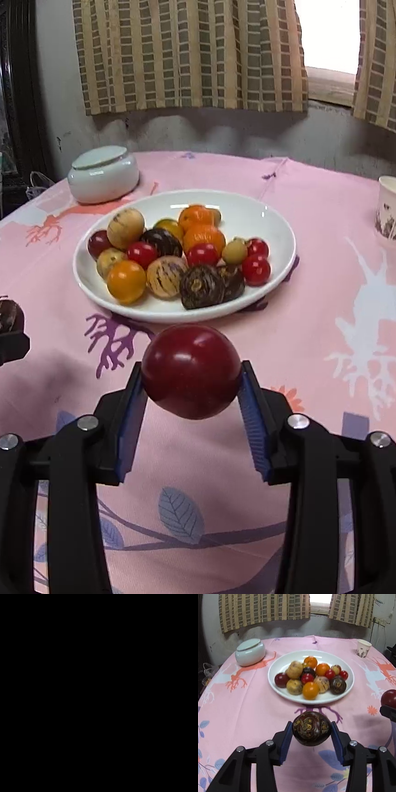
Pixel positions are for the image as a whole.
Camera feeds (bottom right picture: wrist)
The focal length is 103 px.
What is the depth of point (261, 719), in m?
0.215
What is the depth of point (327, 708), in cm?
24.7
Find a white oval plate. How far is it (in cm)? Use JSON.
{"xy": [277, 689], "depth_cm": 24.9}
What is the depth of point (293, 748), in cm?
18.3
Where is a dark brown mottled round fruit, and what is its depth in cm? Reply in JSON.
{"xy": [312, 728], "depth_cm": 10.3}
